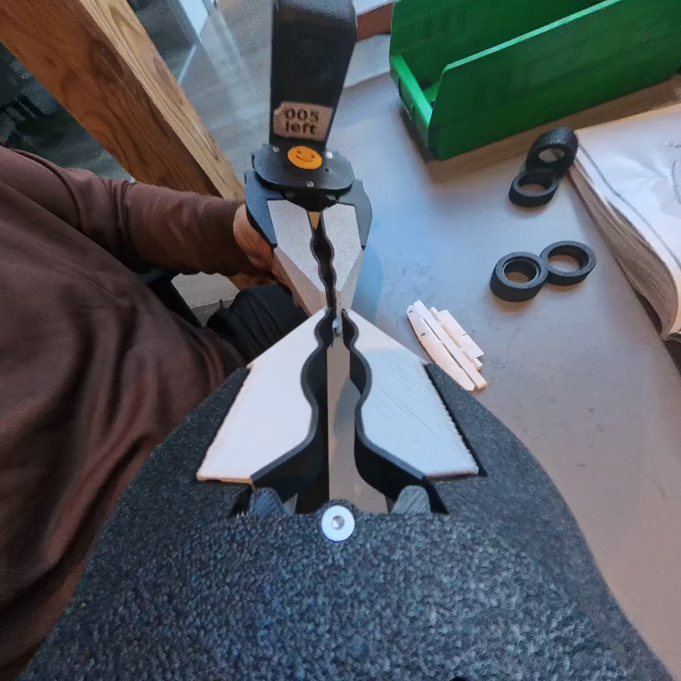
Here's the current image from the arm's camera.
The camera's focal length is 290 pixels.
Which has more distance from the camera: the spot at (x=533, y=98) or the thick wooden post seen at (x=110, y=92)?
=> the thick wooden post seen at (x=110, y=92)
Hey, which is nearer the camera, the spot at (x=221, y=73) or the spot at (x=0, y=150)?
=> the spot at (x=0, y=150)
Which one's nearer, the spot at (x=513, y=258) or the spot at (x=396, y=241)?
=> the spot at (x=513, y=258)
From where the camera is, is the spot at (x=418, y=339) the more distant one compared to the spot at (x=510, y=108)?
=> no
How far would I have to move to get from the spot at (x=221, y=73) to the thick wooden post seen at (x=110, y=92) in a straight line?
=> 113.5 inches
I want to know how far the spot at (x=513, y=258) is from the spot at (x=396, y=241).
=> 5.0 inches
